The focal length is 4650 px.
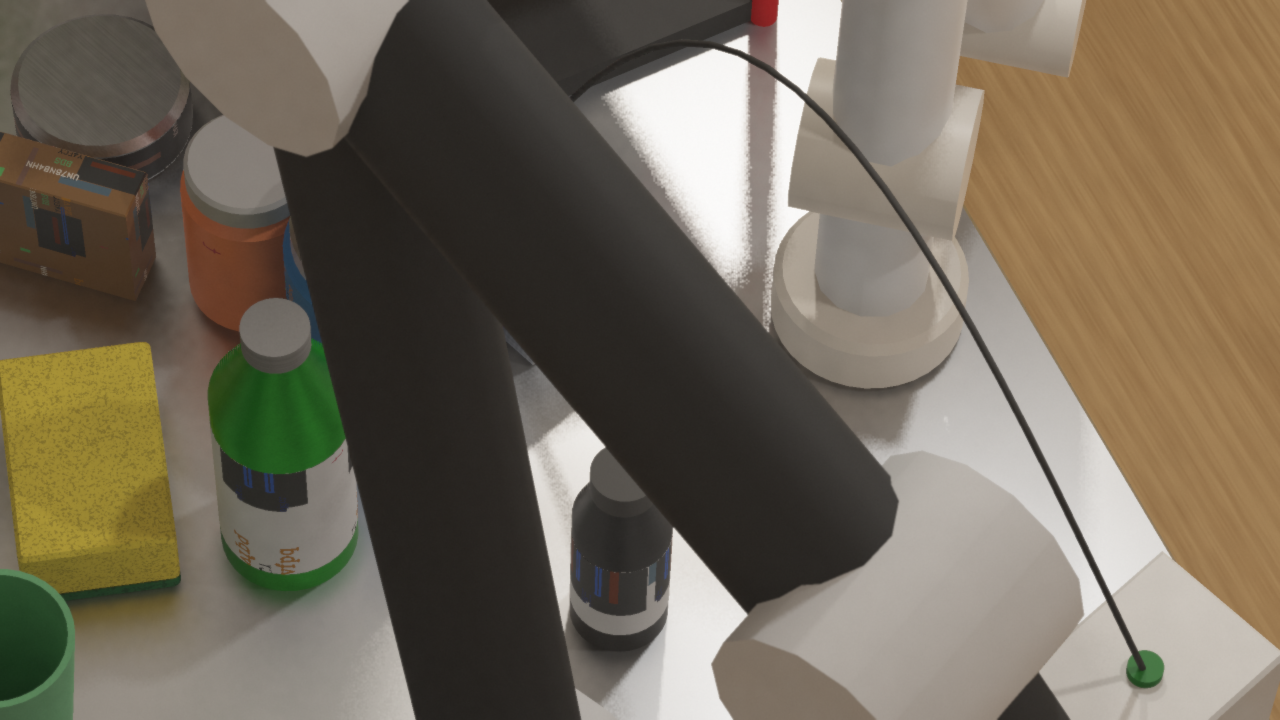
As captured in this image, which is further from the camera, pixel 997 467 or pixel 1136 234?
pixel 1136 234

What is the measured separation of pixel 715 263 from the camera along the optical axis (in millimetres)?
2198

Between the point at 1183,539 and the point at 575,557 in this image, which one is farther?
the point at 1183,539

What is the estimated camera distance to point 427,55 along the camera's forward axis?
1490 mm

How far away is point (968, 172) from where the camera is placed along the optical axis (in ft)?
6.847

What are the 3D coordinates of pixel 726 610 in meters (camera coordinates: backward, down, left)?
(-2.094, 0.113, -0.039)

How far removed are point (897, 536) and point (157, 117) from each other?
2.594 feet

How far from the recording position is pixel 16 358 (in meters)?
2.112

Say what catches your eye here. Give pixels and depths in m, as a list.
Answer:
- bottle (618, 560): 2.015 m
- sponge (88, 471): 2.079 m

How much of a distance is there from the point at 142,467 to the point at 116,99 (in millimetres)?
209

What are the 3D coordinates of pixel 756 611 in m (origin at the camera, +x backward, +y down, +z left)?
(-1.492, 0.081, -0.037)

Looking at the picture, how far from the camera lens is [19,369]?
2108mm

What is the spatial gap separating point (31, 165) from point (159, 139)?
8.0 centimetres

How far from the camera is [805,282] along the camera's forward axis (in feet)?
7.057

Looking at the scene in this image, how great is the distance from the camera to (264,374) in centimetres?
197.9

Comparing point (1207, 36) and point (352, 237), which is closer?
point (352, 237)

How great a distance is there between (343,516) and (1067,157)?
4.045 ft

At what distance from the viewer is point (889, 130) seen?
2022 millimetres
